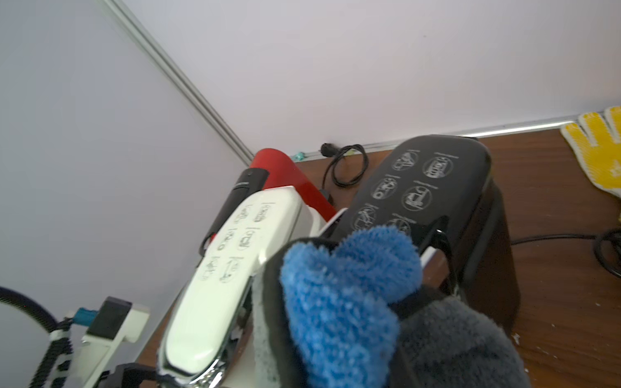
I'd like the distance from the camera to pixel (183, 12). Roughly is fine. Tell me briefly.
That's 635 millimeters.
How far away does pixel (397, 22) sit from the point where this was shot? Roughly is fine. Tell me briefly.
About 457 millimeters.
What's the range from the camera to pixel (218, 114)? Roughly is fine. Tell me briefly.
About 878 millimeters from the camera.
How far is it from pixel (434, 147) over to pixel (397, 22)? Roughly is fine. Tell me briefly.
That's roughly 331 millimeters.
